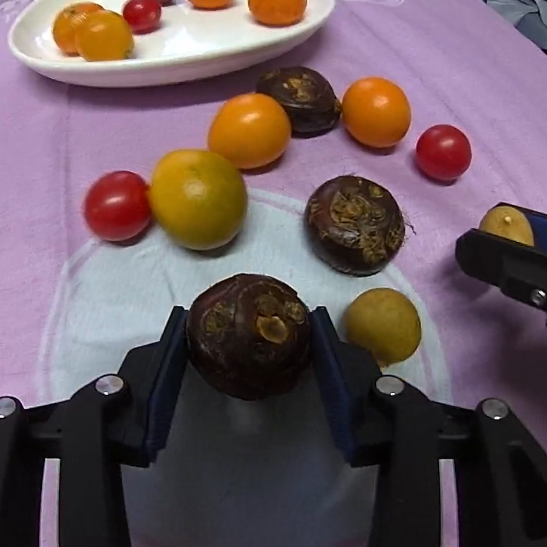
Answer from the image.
[request] If you sort the dark brown fruit at (248, 325) and the red tomato at (117, 211) by x ascending, which is at index 0, the red tomato at (117, 211) or the dark brown fruit at (248, 325)?
[reply] The red tomato
[request] If your gaze crosses the photo side to side and lands on the dark brown fruit at (248, 325) later than the red tomato at (117, 211), which edge is it heading toward, left or right?
[reply] Right
